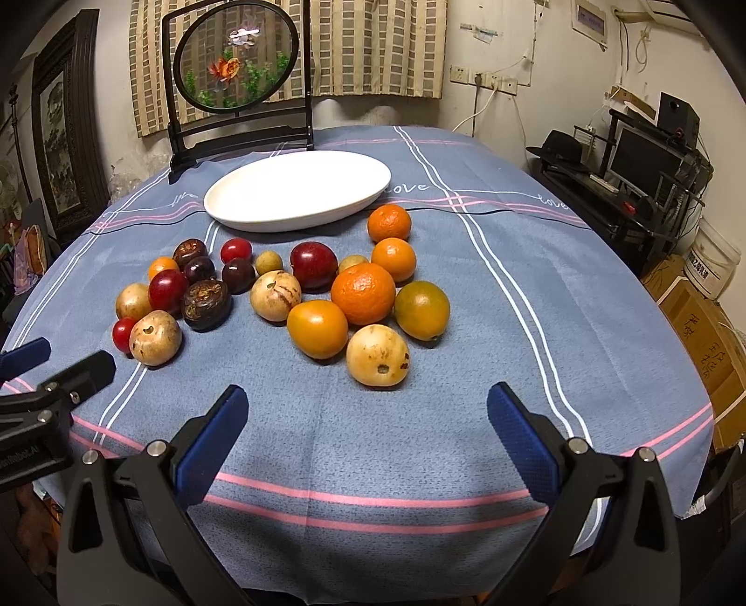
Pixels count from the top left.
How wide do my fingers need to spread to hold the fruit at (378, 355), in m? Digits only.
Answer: 0.037
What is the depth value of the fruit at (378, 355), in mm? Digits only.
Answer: 155
